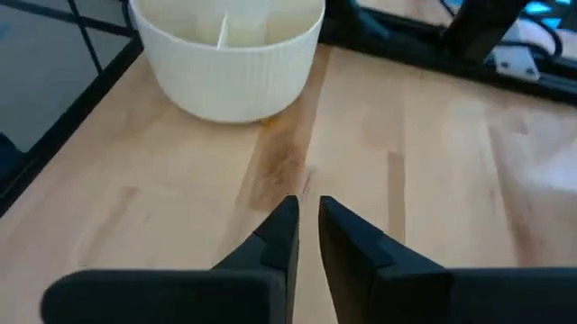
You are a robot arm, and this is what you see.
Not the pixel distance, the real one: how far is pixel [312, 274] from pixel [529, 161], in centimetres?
25.7
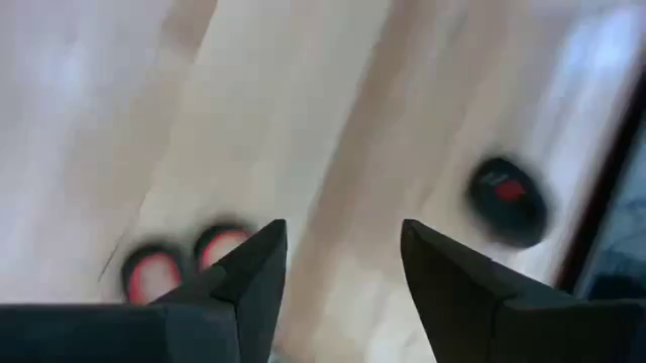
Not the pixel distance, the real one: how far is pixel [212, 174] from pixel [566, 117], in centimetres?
32.4
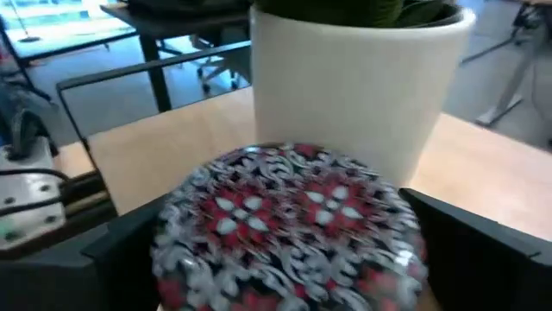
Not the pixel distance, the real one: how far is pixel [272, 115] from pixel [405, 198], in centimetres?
5.6
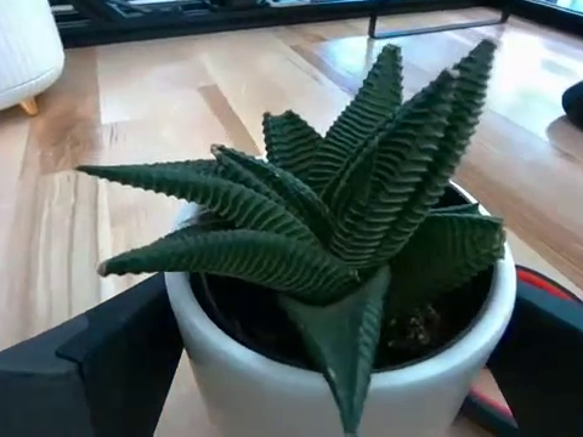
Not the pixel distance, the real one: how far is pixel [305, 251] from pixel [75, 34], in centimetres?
43.2
